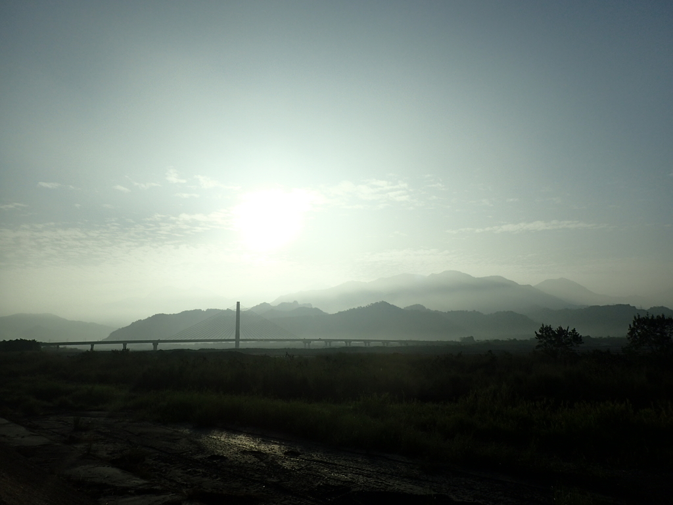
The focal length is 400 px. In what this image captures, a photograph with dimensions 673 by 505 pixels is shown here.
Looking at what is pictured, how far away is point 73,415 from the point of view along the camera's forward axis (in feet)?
54.6

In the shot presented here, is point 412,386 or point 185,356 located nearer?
point 412,386

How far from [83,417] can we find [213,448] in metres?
8.78

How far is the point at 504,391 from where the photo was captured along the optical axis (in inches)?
621

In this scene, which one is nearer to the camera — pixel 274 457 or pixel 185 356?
pixel 274 457

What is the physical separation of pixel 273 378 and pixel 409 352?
5057 cm

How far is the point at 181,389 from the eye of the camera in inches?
846

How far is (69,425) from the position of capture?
47.2ft

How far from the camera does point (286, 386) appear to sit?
2047cm

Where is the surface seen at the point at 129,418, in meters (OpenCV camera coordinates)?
(-7.94, 6.37, 15.52)

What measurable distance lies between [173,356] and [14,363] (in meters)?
14.0

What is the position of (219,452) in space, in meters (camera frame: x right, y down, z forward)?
(-3.00, 5.15, 10.39)

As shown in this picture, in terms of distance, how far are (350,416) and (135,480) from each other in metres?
6.27

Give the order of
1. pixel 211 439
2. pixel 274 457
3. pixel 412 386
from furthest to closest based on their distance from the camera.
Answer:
pixel 412 386, pixel 211 439, pixel 274 457

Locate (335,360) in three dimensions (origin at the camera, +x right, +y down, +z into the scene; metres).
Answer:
(-0.07, 7.87, 29.41)

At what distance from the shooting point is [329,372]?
22.2m

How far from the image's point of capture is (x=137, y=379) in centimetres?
2533

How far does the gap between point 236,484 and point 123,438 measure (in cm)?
625

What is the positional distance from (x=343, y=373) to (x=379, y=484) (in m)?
13.9

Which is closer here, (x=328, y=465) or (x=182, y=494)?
(x=182, y=494)

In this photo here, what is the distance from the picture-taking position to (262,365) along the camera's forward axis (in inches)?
988

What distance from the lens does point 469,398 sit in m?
15.0

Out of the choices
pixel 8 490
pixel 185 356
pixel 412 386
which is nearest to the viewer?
pixel 8 490
